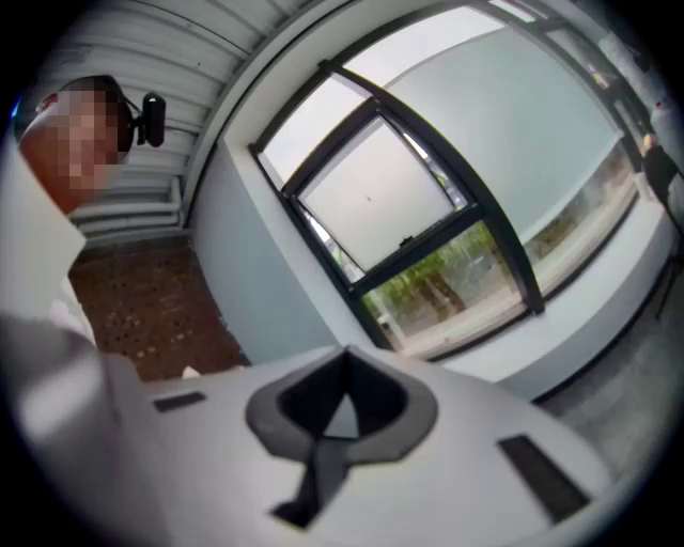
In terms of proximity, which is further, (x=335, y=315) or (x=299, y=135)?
(x=299, y=135)

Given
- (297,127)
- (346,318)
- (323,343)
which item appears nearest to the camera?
(323,343)

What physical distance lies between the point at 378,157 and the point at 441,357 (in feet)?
4.358

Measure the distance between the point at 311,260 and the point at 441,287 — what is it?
0.845m

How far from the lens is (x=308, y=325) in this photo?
80.5cm

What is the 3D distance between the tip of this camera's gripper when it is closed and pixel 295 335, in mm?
885

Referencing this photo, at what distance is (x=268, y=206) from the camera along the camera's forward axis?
0.924 metres

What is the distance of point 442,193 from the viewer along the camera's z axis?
0.895m

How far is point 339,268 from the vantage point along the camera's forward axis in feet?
3.248

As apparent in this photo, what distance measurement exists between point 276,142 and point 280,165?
0.770 feet

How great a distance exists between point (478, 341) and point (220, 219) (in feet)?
6.338

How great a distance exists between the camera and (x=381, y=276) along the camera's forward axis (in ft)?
2.924

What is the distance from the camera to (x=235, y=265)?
102.9cm

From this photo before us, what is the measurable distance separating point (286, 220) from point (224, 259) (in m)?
0.619

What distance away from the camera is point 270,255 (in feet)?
2.727

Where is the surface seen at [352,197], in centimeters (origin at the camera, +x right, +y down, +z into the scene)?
(5.0, -49.8, 106.4)

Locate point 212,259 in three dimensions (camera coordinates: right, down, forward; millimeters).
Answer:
(-1206, -86, 1221)

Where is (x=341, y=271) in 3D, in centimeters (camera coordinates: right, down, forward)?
(-2.1, 2.0, 98.8)

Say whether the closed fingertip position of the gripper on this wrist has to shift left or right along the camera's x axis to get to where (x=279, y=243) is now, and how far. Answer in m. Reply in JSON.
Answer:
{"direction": "left", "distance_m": 0.342}

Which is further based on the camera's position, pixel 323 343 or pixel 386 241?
pixel 386 241

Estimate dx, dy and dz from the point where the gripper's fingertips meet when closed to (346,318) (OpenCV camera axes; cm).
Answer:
(1.8, 23.7, 79.6)

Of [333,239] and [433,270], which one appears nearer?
[433,270]

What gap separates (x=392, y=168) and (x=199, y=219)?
181.5cm

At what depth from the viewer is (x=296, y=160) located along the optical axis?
1.139 metres

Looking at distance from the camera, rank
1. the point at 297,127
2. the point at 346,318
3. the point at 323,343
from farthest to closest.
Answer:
the point at 297,127
the point at 346,318
the point at 323,343

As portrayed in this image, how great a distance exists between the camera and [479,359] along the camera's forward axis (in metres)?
0.638

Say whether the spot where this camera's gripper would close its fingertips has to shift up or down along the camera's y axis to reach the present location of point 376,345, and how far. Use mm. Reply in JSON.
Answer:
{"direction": "down", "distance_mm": 430}
